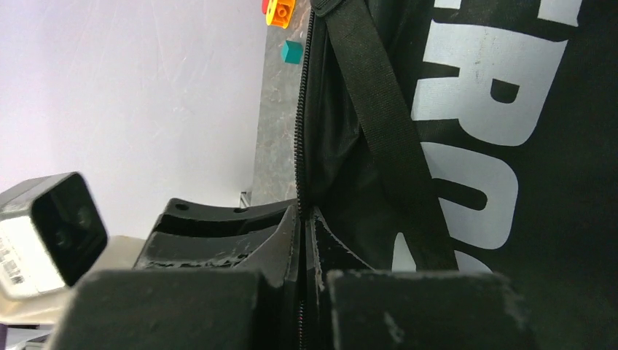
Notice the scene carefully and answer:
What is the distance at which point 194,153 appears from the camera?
748 millimetres

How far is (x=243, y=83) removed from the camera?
0.740 meters

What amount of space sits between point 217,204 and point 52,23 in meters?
0.488

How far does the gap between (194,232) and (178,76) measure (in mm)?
604

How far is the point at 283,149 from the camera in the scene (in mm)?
565

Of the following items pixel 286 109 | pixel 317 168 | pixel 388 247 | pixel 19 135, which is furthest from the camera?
pixel 19 135

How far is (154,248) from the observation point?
0.143 meters

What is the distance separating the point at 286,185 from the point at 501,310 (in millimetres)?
527

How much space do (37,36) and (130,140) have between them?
23.2 centimetres

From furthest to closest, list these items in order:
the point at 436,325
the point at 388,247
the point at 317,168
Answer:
1. the point at 388,247
2. the point at 317,168
3. the point at 436,325

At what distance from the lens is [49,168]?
634mm

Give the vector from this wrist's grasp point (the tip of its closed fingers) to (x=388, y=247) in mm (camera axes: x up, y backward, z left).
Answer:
(-20, -14, -44)

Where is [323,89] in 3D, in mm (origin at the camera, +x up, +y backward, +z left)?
(39, -140, -7)

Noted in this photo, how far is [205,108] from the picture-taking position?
0.723 meters

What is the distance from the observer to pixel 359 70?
14.1 centimetres

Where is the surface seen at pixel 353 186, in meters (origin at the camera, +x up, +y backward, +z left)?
(-0.005, -0.160, -0.023)

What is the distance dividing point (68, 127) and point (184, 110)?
22.4 cm

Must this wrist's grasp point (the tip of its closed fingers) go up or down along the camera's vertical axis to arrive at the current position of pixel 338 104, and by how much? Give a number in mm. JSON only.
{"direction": "up", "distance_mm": 50}

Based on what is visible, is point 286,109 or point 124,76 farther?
point 124,76

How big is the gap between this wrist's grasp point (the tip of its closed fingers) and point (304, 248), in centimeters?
5.3

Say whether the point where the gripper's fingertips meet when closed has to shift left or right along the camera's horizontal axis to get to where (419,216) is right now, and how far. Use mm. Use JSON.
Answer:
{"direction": "right", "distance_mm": 56}

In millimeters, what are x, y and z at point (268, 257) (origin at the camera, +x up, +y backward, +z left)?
(-22, -85, 10)

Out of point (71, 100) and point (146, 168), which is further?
point (146, 168)

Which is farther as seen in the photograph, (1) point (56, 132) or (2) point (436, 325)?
(1) point (56, 132)

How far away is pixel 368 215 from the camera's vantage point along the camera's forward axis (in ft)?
0.533

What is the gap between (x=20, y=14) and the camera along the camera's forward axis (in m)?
0.539

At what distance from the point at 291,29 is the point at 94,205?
1.504 feet
